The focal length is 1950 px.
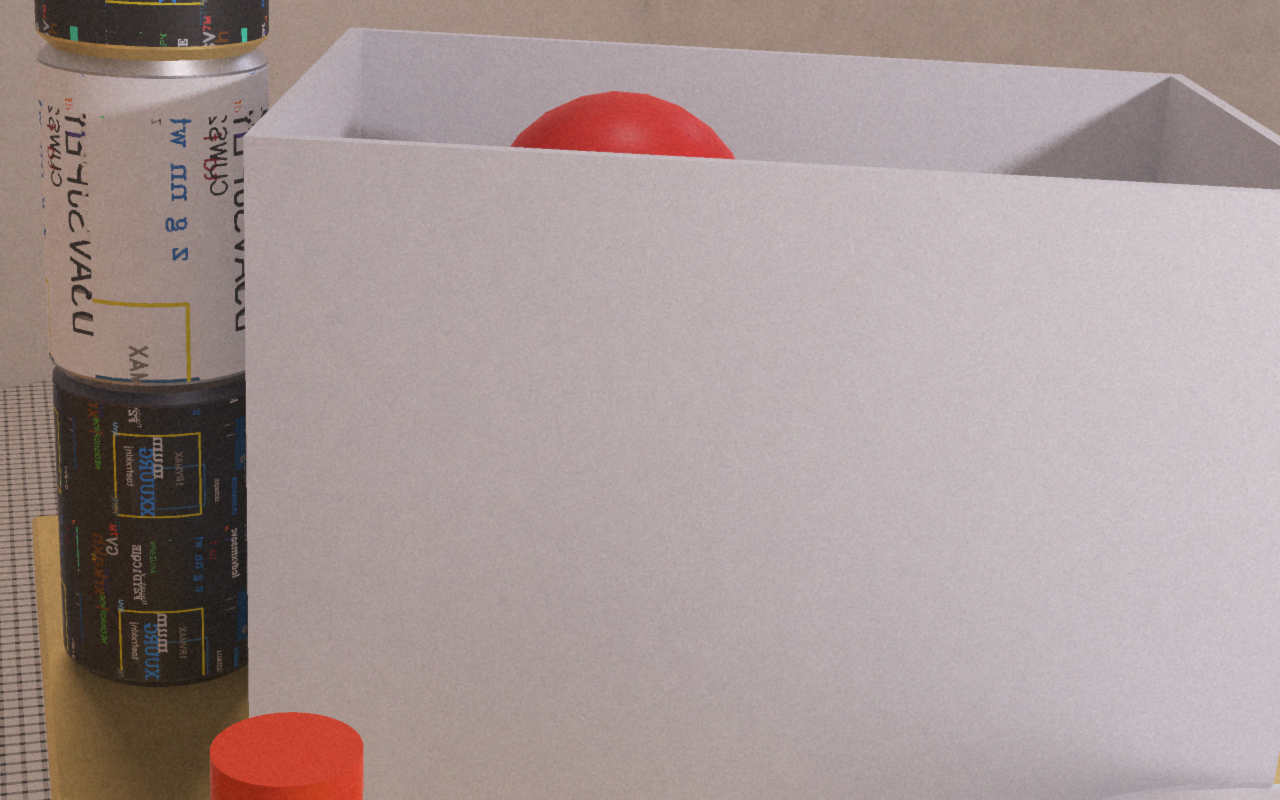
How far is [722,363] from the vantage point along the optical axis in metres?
0.531

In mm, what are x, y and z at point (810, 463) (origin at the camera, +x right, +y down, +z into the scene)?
(47, 18, 540)

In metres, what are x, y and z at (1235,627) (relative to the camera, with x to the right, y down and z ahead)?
(0.170, 0.065, 0.556)

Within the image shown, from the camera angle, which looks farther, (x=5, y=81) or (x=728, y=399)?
(x=5, y=81)

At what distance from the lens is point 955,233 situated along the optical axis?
0.519 metres

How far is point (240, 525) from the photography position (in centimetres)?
67.7

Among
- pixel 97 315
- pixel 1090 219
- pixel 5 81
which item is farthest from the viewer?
pixel 5 81

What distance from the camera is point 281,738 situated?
39.0 cm

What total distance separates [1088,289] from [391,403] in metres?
0.191

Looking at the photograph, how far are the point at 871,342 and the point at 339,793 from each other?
0.214 meters

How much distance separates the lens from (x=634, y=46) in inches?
27.44

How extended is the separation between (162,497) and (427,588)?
14.7 centimetres

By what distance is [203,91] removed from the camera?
0.616m

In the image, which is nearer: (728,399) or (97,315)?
(728,399)

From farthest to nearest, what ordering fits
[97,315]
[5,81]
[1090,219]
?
[5,81], [97,315], [1090,219]

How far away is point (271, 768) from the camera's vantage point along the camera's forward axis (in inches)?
14.90

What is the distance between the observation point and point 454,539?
54.7cm

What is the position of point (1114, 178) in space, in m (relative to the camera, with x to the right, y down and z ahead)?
(0.173, -0.081, 0.713)

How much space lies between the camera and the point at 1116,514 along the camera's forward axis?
545 millimetres

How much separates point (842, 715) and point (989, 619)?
0.051 meters

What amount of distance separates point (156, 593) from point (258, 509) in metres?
0.142

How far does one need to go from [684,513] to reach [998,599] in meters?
0.093

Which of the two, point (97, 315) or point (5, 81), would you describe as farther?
point (5, 81)
